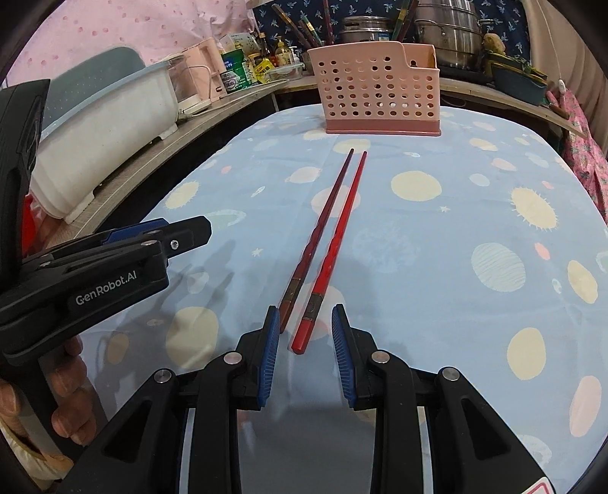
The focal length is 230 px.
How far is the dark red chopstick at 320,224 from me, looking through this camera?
19.8 centimetres.
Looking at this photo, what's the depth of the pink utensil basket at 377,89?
25.9 centimetres.
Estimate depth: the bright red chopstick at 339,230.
18.7 centimetres.
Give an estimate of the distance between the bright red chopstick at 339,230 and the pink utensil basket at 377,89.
23.6 centimetres.
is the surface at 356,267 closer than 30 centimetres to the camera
Yep.
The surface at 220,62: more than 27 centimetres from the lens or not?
Yep.
